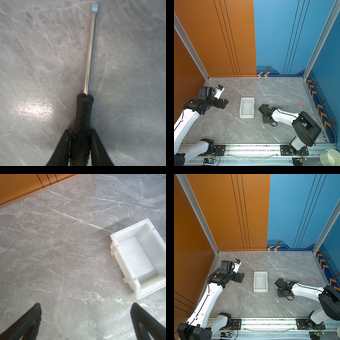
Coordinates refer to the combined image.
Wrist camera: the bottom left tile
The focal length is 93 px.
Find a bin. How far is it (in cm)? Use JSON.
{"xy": [148, 241], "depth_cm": 28.7}
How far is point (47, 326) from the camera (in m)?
0.280
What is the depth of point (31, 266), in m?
0.332
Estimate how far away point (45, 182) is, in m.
0.432
